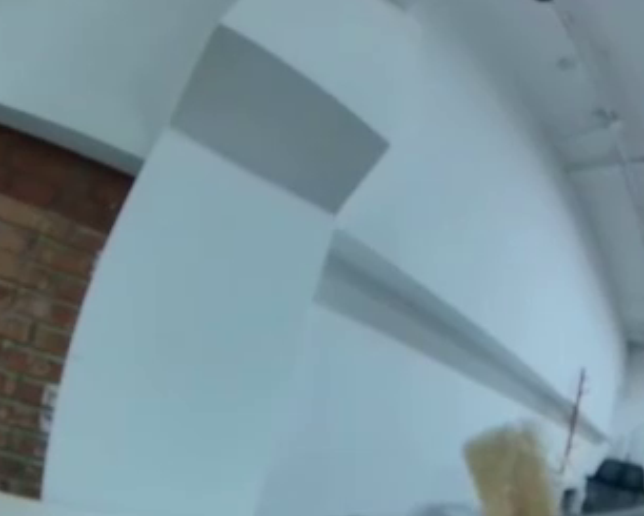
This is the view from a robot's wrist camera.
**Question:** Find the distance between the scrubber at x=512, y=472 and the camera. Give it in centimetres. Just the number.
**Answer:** 11.7

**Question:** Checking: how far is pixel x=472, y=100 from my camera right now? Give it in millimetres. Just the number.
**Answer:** 1363

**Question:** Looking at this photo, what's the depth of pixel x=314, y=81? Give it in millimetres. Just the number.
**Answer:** 596

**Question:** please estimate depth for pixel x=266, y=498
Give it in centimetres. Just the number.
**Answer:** 67.4

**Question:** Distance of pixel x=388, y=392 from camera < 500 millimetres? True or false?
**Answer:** False

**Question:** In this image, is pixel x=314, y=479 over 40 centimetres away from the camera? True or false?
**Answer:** True

